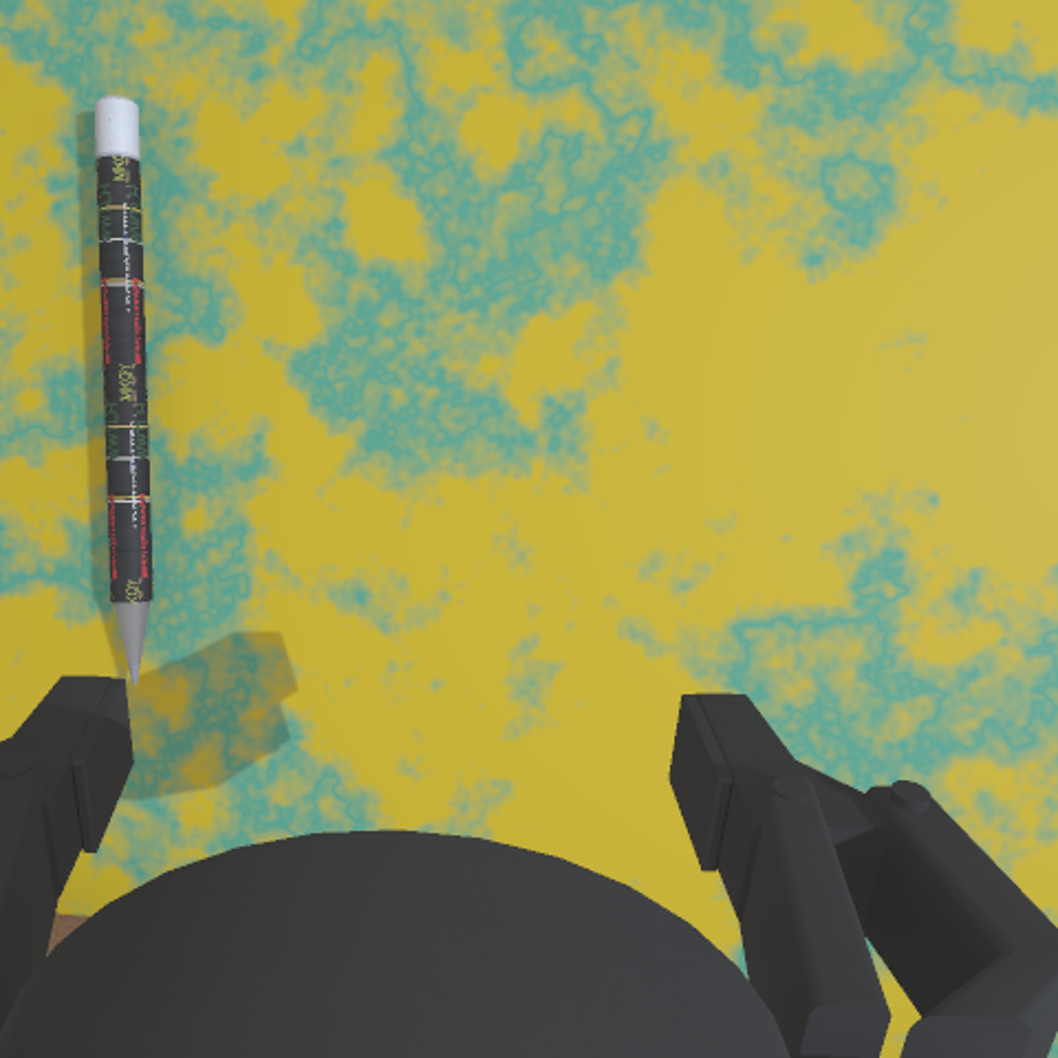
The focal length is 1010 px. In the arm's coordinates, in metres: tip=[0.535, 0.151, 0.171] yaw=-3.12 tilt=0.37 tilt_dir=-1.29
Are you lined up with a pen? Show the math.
Pen: at (124, 369)
Spot straight below the gripper: (441, 627)
Error right in the image ≈ -0.080 m
Error up in the image ≈ 0.064 m
Image right, in the arm's axes = (cos(yaw), sin(yaw)) = (cos(-3.12), sin(-3.12)) = (-1.000, -0.022)
Image up, in the arm's axes = (-sin(yaw), cos(yaw)) = (0.022, -1.000)
Move = error right · image right + error up · image up = -0.080 · (-1.000, -0.022) + 0.064 · (0.022, -1.000) = (0.081, -0.062) m
Target = tip + move = (0.535, 0.151) + (0.081, -0.062) = (0.616, 0.089) m
Distance to move = √(0.081² + (-0.062)²) = 0.102 m
Lined up (within 0.02 m)? 0.102 ≥ 0.02, so no
